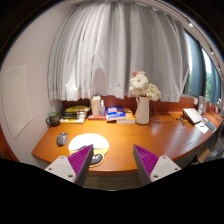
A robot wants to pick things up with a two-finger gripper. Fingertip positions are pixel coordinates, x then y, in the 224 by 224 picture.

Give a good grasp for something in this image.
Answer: [[55, 142], [67, 142]]

